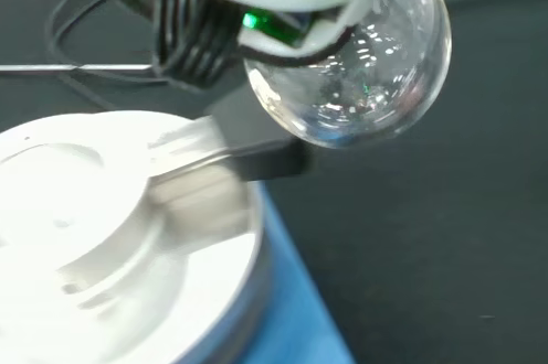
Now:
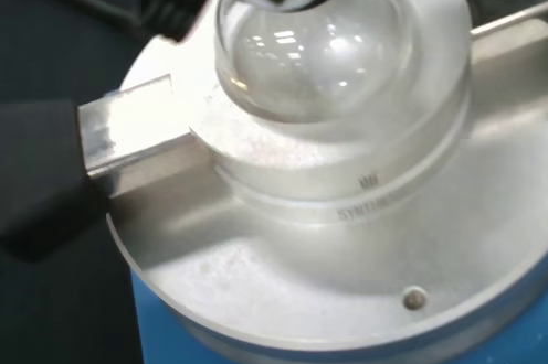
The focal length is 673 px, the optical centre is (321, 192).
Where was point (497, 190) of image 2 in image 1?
[177, 292]
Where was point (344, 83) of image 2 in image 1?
[47, 217]
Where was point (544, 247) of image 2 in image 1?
[201, 331]
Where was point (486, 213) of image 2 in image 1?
[166, 309]
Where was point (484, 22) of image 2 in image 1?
[166, 172]
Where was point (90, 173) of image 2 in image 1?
out of view
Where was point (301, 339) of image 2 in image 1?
out of view
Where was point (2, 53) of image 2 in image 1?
out of view
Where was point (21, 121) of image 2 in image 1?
out of view
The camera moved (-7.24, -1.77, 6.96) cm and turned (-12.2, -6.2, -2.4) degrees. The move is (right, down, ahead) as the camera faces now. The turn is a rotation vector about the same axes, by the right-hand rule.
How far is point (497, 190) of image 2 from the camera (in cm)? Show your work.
Match in image 1: (177, 292)
Lens distortion: small
Corrected for the turn = (177, 292) rotated by (12.2, 6.2, 2.4) degrees = (252, 143)
Disparity in x = 252 - 497 = -245 px
Pixels from centre = 252 - 321 = -69 px
Depth = (focal length * move right - pixels from centre * move ahead) / disparity = (673 * (-7.24) - (-69) * 6.96) / (-245) = (-4872.52 - (-480.24)) / (-245) = -4392.28 / (-245) = 17.9 cm
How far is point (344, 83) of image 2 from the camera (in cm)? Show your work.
Match in image 1: (47, 217)
Lens distortion: small
Corrected for the turn = (47, 217) rotated by (12.2, 6.2, 2.4) degrees = (127, 64)
Disparity in x = 127 - 344 = -217 px
Pixels from centre = 127 - 321 = -194 px
Depth = (focal length * move right - pixels from centre * move ahead) / disparity = (673 * (-7.24) - (-194) * 6.96) / (-217) = (-4872.52 - (-1350.24)) / (-217) = -3522.28 / (-217) = 16.2 cm
